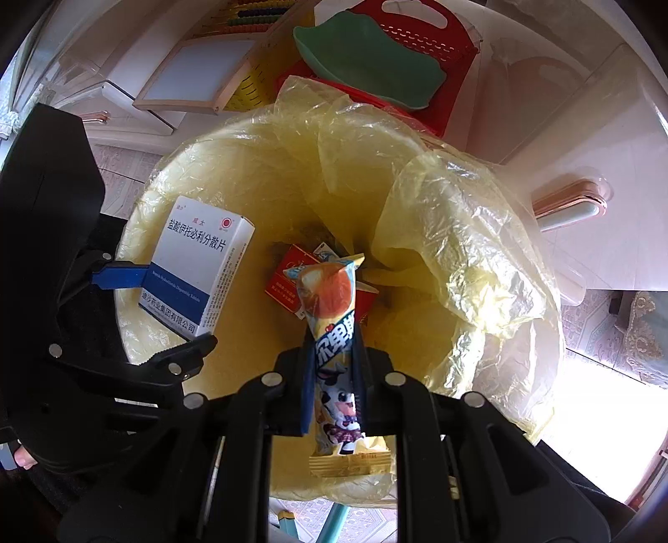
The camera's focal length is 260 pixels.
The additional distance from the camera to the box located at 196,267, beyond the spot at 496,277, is 34 mm.
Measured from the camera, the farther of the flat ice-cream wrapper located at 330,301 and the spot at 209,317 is the spot at 209,317.
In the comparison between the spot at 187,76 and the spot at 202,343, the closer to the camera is the spot at 202,343.
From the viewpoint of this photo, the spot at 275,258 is 345 mm away.
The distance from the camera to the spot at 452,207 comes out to 99 mm.
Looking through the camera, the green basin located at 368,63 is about 277 mm away.
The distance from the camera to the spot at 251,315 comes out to 307 mm.
